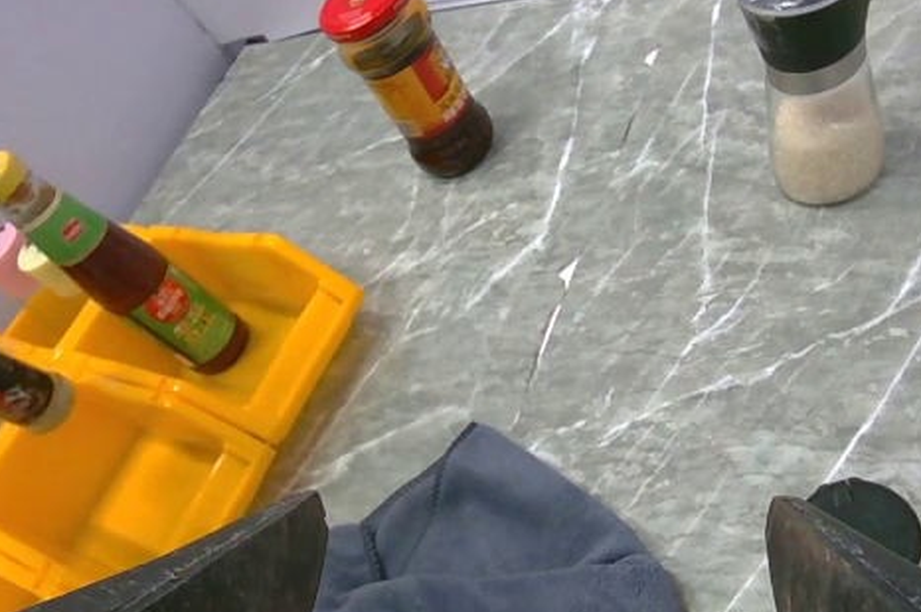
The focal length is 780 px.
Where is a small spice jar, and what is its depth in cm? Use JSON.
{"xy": [376, 16], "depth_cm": 47.6}
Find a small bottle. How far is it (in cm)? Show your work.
Pixel: (121, 269)
Edges: (86, 291), (128, 231)
Size in pixels = √((128 − 86)² + (291 − 231)²) = 73 px
Physical size ≈ 4.6 cm
Distance from the camera = focal length × physical size ÷ size in pixels = 780 × 4.6 ÷ 73 = 49.2 cm
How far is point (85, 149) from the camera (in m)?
0.756
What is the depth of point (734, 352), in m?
0.424
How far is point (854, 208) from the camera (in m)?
0.439
